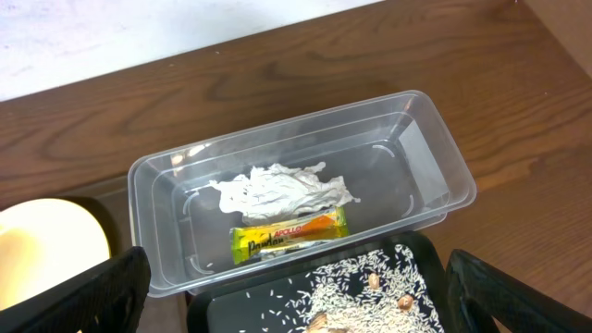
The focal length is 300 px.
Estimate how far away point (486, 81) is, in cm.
46.2
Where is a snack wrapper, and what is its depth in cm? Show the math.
Pixel: (257, 240)
Edges: (231, 247), (345, 219)
Size in the image = √((345 - 231)² + (247 - 219)²) = 117 px
True size ≈ 13.6 cm
Distance from the camera = focal length · true size / size in the image = 300 · 13.6 / 117 = 34.9 cm
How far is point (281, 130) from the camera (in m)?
0.326
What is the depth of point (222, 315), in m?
0.337
